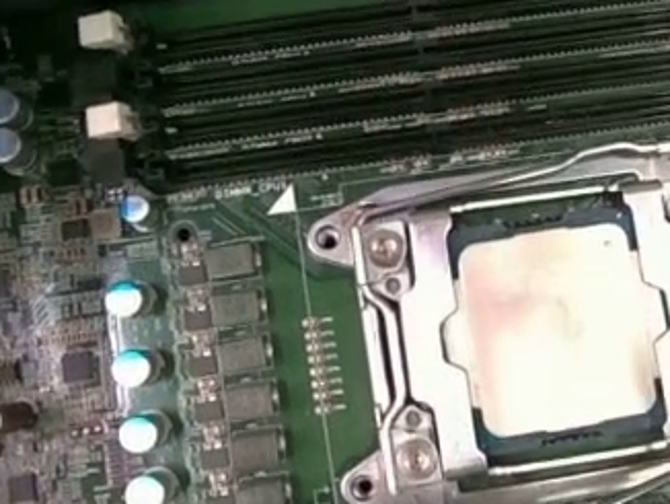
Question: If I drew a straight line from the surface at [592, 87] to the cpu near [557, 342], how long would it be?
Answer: 2.4in

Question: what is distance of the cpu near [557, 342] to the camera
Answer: 6.8in

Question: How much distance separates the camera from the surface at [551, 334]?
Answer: 6.8in

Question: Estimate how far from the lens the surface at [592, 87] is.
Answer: 7.3in

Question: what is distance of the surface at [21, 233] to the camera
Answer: 7.6in

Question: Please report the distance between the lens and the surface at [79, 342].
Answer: 7.5in

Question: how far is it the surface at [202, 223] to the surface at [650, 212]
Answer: 4.0in

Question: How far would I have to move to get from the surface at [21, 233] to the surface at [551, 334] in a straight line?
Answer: 4.8in

